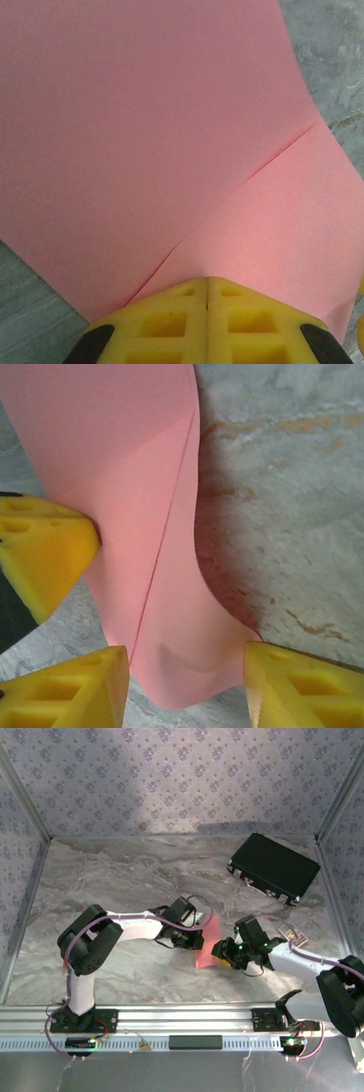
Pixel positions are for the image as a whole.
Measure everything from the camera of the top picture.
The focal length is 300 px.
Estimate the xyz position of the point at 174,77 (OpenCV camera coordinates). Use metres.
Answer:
(-0.002, -0.027, 0.077)

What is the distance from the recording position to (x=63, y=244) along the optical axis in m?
0.070

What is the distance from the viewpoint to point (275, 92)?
9.7cm

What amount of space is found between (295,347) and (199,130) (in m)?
0.057

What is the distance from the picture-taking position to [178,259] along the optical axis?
0.285 ft

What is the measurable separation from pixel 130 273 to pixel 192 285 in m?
0.018

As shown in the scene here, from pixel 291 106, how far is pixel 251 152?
2.4 cm

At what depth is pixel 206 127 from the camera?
0.085 meters

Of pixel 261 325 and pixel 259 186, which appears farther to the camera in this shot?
pixel 259 186

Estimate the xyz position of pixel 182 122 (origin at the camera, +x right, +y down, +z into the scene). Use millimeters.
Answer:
(0, -16, 81)

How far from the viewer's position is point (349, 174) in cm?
12.7

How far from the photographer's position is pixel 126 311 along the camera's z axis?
7.0 centimetres

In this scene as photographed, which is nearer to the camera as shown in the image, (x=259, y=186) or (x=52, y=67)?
(x=52, y=67)

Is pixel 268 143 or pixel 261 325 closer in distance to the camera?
pixel 261 325

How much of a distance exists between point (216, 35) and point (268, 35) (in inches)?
0.83

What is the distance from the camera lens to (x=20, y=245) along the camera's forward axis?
6.5 cm

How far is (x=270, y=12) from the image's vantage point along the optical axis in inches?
3.54
